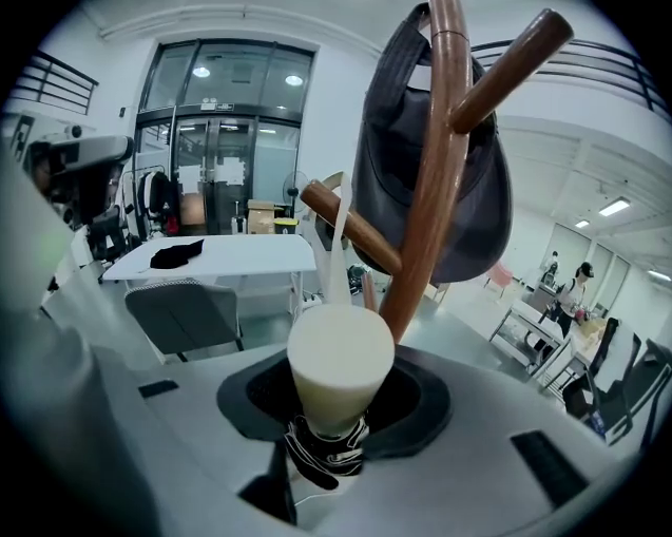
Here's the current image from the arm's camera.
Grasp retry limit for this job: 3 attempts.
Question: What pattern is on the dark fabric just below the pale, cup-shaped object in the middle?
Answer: White stripes

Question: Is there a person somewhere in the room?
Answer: Yes, someone is standing near the tables on the right.

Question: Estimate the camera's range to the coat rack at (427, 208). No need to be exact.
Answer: roughly 0.1 m

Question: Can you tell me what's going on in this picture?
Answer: A fisheye view of a bright indoor workspace shows a dark cap hanging on a brown wooden stand up close, with tables, chairs, glass doors and a person in the background.

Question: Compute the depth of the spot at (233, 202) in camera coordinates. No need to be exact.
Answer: roughly 2.7 m

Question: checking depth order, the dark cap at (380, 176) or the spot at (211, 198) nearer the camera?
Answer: the dark cap at (380, 176)

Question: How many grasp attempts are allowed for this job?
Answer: The limit is 3 attempts.

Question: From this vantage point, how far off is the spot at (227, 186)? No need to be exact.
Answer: roughly 2.5 m

